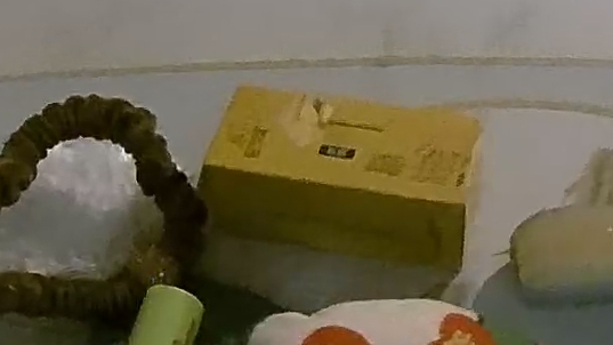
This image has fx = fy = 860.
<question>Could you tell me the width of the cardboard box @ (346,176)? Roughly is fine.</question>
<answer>4 cm.</answer>
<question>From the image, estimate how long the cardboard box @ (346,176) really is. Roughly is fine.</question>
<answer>7 cm.</answer>
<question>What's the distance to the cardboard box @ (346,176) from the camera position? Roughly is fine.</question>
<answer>22 cm.</answer>
